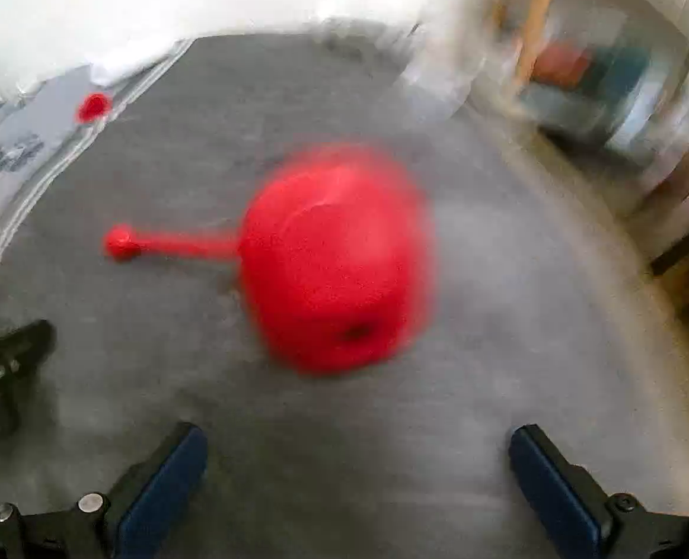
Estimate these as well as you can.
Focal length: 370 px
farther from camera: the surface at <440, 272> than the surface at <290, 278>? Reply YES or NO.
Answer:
YES
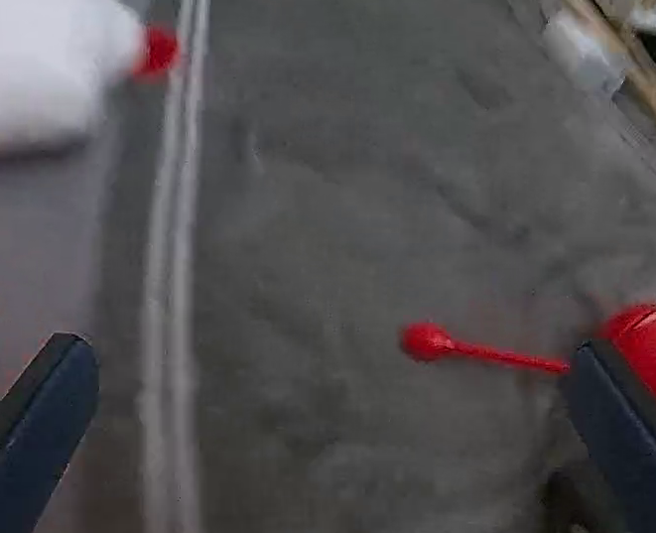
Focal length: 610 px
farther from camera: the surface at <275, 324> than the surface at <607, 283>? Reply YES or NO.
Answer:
NO
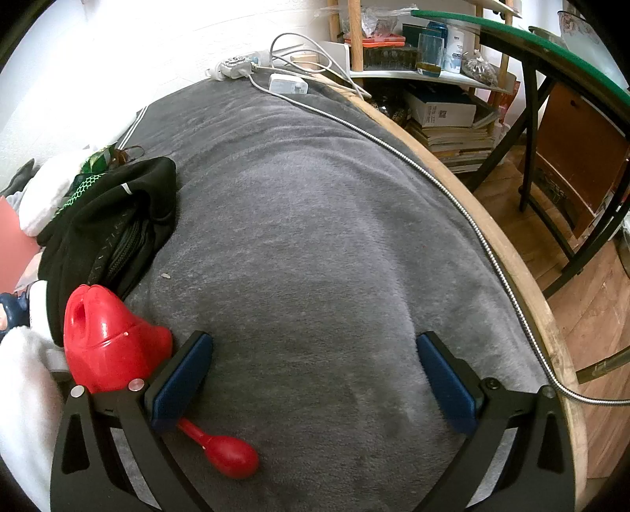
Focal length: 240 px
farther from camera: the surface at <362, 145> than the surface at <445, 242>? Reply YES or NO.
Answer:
YES
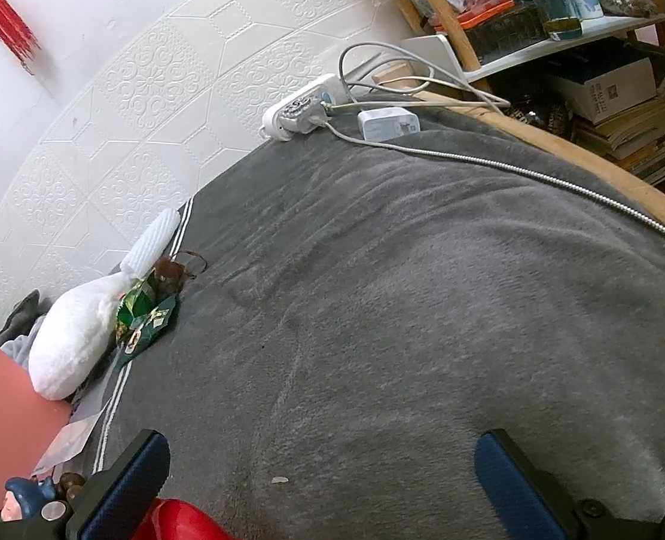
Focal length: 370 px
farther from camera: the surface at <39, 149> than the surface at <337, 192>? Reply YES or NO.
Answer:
YES
